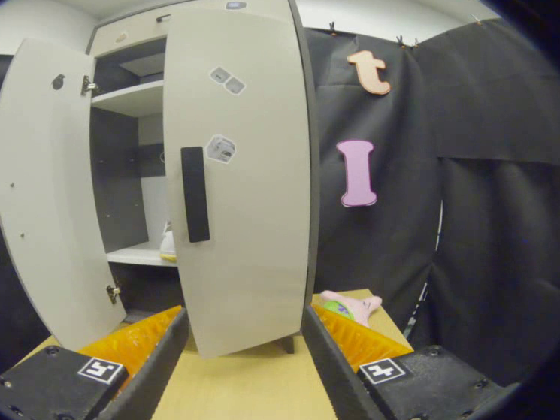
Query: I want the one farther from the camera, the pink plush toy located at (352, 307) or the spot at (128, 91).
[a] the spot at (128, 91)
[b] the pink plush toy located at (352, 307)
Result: b
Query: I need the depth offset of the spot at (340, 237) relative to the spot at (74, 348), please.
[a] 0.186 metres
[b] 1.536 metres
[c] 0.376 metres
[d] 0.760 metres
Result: d
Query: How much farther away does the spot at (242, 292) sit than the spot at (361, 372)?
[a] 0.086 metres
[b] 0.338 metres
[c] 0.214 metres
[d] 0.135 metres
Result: b
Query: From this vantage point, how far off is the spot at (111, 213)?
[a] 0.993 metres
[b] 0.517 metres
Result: b
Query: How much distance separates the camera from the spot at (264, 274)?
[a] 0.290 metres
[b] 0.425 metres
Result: b
